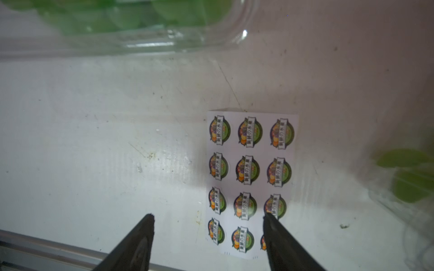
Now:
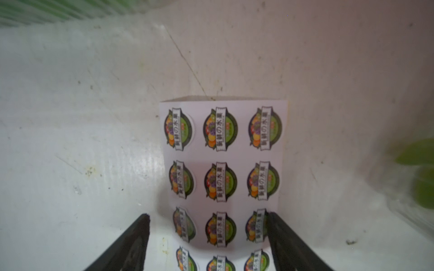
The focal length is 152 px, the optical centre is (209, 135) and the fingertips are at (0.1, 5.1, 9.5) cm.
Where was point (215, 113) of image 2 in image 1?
[247, 120]
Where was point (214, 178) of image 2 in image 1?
[243, 166]
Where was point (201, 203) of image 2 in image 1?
[232, 184]
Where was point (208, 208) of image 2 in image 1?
[237, 188]
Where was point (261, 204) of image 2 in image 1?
[277, 190]
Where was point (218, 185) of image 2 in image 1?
[245, 172]
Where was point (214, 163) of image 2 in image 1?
[244, 156]
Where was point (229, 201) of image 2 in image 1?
[253, 185]
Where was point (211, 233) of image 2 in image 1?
[237, 208]
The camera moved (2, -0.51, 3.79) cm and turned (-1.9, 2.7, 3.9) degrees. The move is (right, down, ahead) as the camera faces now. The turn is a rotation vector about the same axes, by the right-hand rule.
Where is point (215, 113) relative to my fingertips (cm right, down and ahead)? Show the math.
In image 1: (247, 120)
Lens distortion: small
With the camera's turn undone = (247, 120) rotated by (1.9, -2.7, -3.9) degrees = (238, 113)
Parallax in x = 238 − 215 = 23 px
Pixels from centre = 238 − 209 = 29 px
Depth = (focal length × move right − pixels from centre × move ahead) / parallax = (152 × 2 − 29 × 3.79) / 23 = (304 − 109.91) / 23 = 194.09 / 23 = 8.4 cm
Right of the camera = (x − centre x) × depth / focal length = (215 − 209) × 8.4 / 152 = 0.3 cm
Down from the camera = (y − centre y) × depth / focal length = (113 − 135) × 8.4 / 152 = -1.2 cm
Offset = (right, down, depth) − fingertips = (0.3, -1.2, 8.4) − (0.1, 5.1, 9.5) = (0.2, -6.3, -1.1) cm
Between the fingers? no
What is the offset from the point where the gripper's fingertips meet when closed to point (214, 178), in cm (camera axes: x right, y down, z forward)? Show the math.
In image 1: (243, 166)
Lens distortion: small
With the camera's turn undone = (243, 166) rotated by (1.9, -2.7, -3.9) degrees = (237, 158)
Parallax in x = 237 − 214 = 23 px
Pixels from centre = 237 − 209 = 28 px
Depth = (focal length × move right − pixels from centre × move ahead) / parallax = (152 × 2 − 28 × 3.79) / 23 = (304 − 106.12) / 23 = 197.88 / 23 = 8.6 cm
Right of the camera ≈ 0.2 cm
Down from the camera ≈ 2.3 cm
Offset = (right, down, depth) − fingertips = (0.2, 2.3, 8.6) − (0.1, 5.1, 9.5) = (0.1, -2.8, -0.9) cm
Between the fingers? no
